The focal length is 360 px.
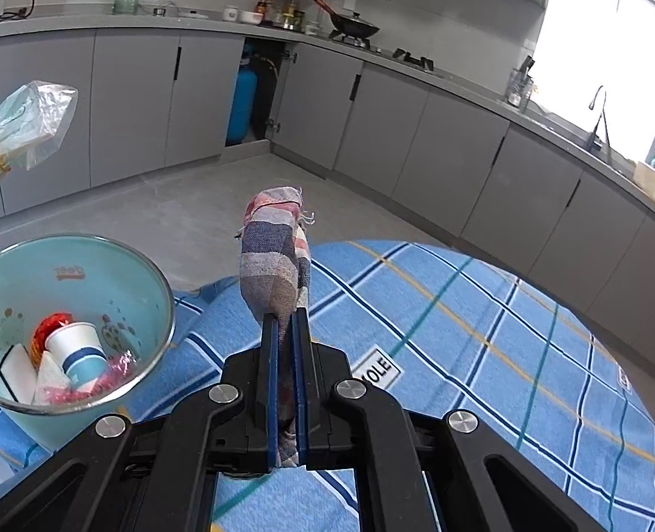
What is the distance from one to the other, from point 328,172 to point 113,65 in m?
1.363

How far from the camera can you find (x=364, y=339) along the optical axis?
0.331m

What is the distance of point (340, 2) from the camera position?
2.091 m

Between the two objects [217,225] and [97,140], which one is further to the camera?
[217,225]

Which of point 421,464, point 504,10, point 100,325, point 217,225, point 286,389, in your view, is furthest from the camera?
point 504,10

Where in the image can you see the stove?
(414, 60)

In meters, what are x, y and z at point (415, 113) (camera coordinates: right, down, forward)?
(0.470, -0.759, 1.708)

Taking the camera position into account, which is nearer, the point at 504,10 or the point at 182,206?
the point at 182,206

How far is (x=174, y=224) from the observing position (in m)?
1.381

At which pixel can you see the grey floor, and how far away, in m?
(178, 210), 1.461 m

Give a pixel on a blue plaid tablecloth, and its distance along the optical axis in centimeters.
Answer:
(489, 375), 34.2 centimeters

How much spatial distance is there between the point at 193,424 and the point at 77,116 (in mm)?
1416

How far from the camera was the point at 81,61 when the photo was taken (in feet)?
2.941

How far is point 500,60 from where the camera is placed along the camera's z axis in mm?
1811

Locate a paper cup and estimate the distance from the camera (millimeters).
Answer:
(77,345), 322 millimeters

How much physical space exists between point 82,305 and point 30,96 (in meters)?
0.303

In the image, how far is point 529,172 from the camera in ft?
5.024

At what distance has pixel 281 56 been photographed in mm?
1919

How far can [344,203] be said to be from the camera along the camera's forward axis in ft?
6.488

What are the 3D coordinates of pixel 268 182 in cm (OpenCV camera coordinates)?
(-31.5, -44.9, 191.4)

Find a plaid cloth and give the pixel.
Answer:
(278, 251)

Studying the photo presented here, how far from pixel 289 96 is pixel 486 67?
127.5cm
